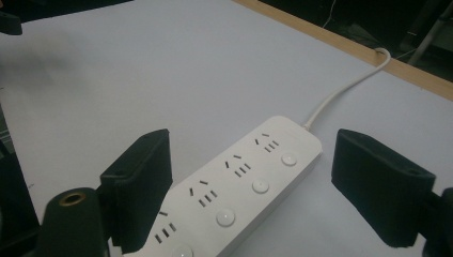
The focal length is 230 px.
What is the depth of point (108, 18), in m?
0.498
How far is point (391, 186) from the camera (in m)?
0.070
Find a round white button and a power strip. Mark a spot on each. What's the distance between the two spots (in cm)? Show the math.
Round white button: at (225, 216), depth: about 18.8 cm
Power strip: at (219, 203), depth: about 19.6 cm
Offset across the image: about 1.0 cm
Depth offset = 19.6 - 18.8 = 0.8 cm
Total distance = sqrt(offset across the image^2 + depth offset^2) = sqrt(1.0^2 + 0.8^2) = 1.3 cm
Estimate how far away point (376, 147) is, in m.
0.081
